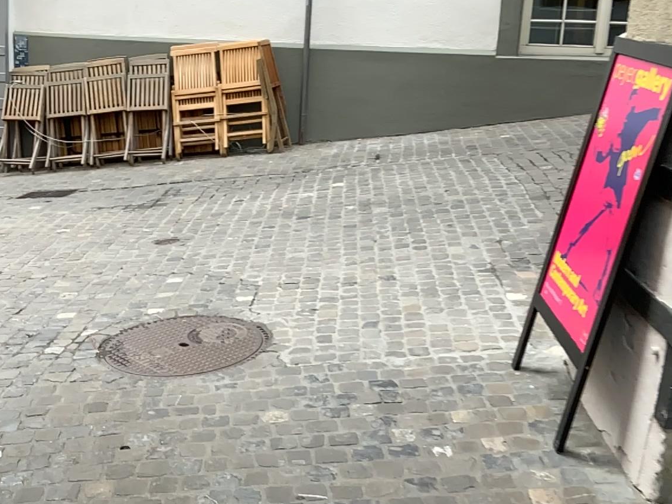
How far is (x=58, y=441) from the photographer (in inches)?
125

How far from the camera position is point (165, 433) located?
10.6ft

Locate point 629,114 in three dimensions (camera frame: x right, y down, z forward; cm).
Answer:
(93, -44, 309)

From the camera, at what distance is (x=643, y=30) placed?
3182mm

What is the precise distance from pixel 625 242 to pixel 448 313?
1273 millimetres

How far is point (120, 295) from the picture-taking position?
4.80 m

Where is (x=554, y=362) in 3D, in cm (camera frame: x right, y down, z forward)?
(84, 43, 375)

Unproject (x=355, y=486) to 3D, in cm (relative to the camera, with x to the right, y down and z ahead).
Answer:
(6, 70, 284)

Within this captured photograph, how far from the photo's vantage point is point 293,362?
3819 millimetres

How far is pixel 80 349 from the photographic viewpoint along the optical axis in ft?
13.3

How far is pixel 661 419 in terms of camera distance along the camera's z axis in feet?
8.88

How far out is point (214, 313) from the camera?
4466 mm

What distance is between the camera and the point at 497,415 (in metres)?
3.29
